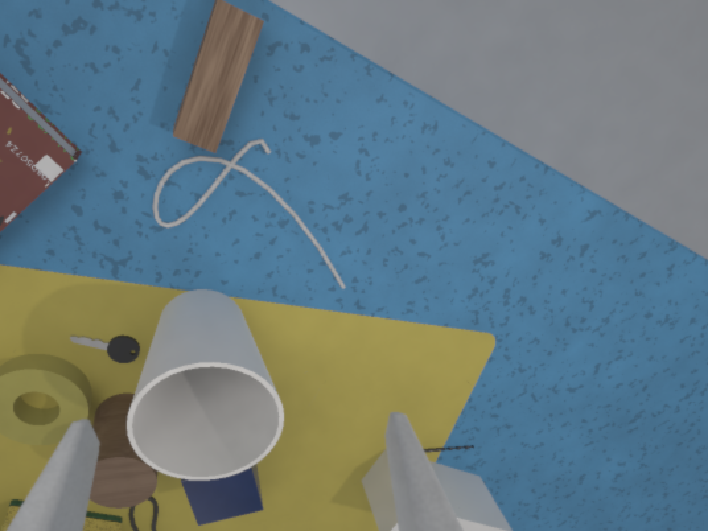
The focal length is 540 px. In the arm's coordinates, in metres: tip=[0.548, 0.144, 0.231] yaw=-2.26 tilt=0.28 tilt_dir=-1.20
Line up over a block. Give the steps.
Block: at (217, 75)
Spot straight below the gripper: (206, 152)
Error right in the image ≈ 0.009 m
Error up in the image ≈ 0.047 m
Image right, in the arm's axes = (cos(yaw), sin(yaw)) = (cos(-2.26), sin(-2.26)) = (-0.636, -0.772)
Image up, in the arm's axes = (-sin(yaw), cos(yaw)) = (0.772, -0.636)
Move = error right × image right + error up × image up = 0.009 × (-0.636, -0.772) + 0.047 × (0.772, -0.636) = (0.031, -0.037) m
Goal = tip + move = (0.548, 0.144) + (0.031, -0.037) = (0.579, 0.107) m
Length of the move = √(0.031² + (-0.037)²) = 0.048 m
Lined up already (within 0.02 m)? 0.048 ≥ 0.02, so no
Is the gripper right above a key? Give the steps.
Key: at (114, 348)
Spot straight below the gripper: (206, 152)
Error right in the image ≈ -0.080 m
Error up in the image ≈ -0.137 m
Image right, in the arm's axes = (cos(yaw), sin(yaw)) = (cos(-2.26), sin(-2.26)) = (-0.636, -0.772)
Image up, in the arm's axes = (-sin(yaw), cos(yaw)) = (0.772, -0.636)
Move = error right × image right + error up × image up = -0.080 × (-0.636, -0.772) + (-0.137) × (0.772, -0.636) = (-0.055, 0.149) m
Goal = tip + move = (0.548, 0.144) + (-0.055, 0.149) = (0.493, 0.293) m
Length of the move = √((-0.055)² + 0.149²) = 0.159 m
Lined up (within 0.02 m)? 0.159 ≥ 0.02, so no
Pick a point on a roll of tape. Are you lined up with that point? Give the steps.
Roll of tape: at (28, 416)
Spot straight below the gripper: (206, 152)
Error right in the image ≈ -0.150 m
Error up in the image ≈ -0.186 m
Image right, in the arm's axes = (cos(yaw), sin(yaw)) = (cos(-2.26), sin(-2.26)) = (-0.636, -0.772)
Image up, in the arm's axes = (-sin(yaw), cos(yaw)) = (0.772, -0.636)
Move = error right × image right + error up × image up = -0.150 × (-0.636, -0.772) + (-0.186) × (0.772, -0.636) = (-0.048, 0.234) m
Goal = tip + move = (0.548, 0.144) + (-0.048, 0.234) = (0.500, 0.378) m
Length of the move = √((-0.048)² + 0.234²) = 0.239 m
Lined up (within 0.02 m)? 0.239 ≥ 0.02, so no
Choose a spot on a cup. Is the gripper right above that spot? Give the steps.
Cup: at (204, 402)
Spot straight below the gripper: (206, 152)
Error right in the image ≈ -0.018 m
Error up in the image ≈ -0.162 m
Image right, in the arm's axes = (cos(yaw), sin(yaw)) = (cos(-2.26), sin(-2.26)) = (-0.636, -0.772)
Image up, in the arm's axes = (-sin(yaw), cos(yaw)) = (0.772, -0.636)
Move = error right × image right + error up × image up = -0.018 × (-0.636, -0.772) + (-0.162) × (0.772, -0.636) = (-0.114, 0.117) m
Goal = tip + move = (0.548, 0.144) + (-0.114, 0.117) = (0.434, 0.261) m
Length of the move = √((-0.114)² + 0.117²) = 0.163 m
Lined up (within 0.02 m)? 0.163 ≥ 0.02, so no
